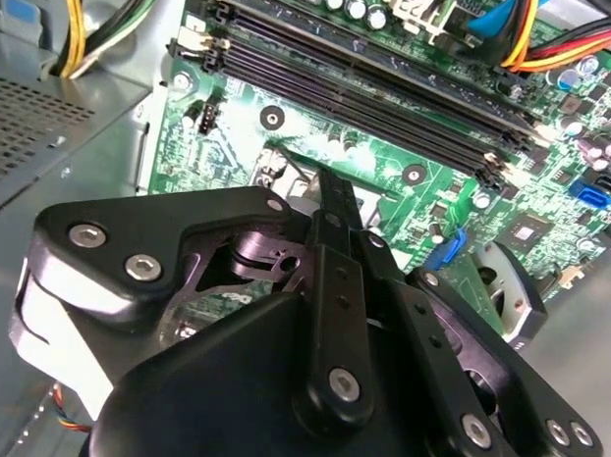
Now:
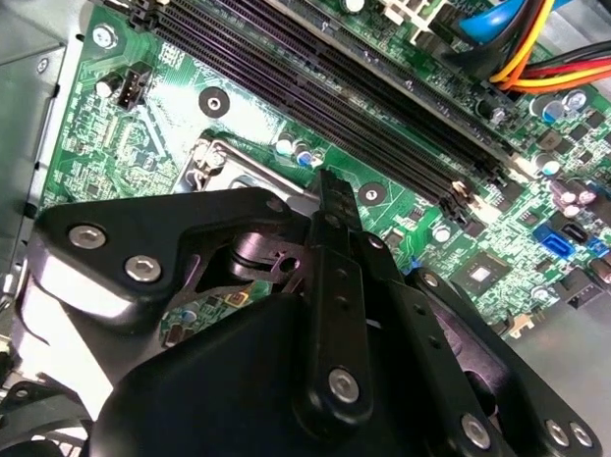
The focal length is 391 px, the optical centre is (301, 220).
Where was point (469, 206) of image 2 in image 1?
[501, 173]
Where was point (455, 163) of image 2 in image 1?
[484, 137]
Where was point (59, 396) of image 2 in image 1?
hidden
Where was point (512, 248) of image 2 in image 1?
[551, 206]
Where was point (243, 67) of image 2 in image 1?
[292, 86]
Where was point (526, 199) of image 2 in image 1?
[556, 160]
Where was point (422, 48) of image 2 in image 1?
[440, 48]
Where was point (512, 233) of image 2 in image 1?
[548, 192]
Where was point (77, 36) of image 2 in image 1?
[160, 83]
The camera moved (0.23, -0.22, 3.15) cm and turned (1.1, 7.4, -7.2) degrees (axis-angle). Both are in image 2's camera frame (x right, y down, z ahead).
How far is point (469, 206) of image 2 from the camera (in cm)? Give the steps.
Match in image 1: (501, 173)
Lens distortion: small
Corrected for the turn = (501, 173) rotated by (-1.1, -7.4, 7.2) degrees = (444, 204)
Parallax in x = 444 - 469 = -25 px
Pixels from centre = 444 - 301 = 143 px
Depth = (focal length * move right - pixels from centre * move ahead) / parallax = (391 * 0.23 - 143 * 3.15) / (-25) = (89.93 - 450.45) / (-25) = -360.52 / (-25) = 14.4 cm
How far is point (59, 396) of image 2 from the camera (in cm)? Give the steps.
Match in image 1: hidden, so can't triangulate
Depth ≈ 16.8 cm
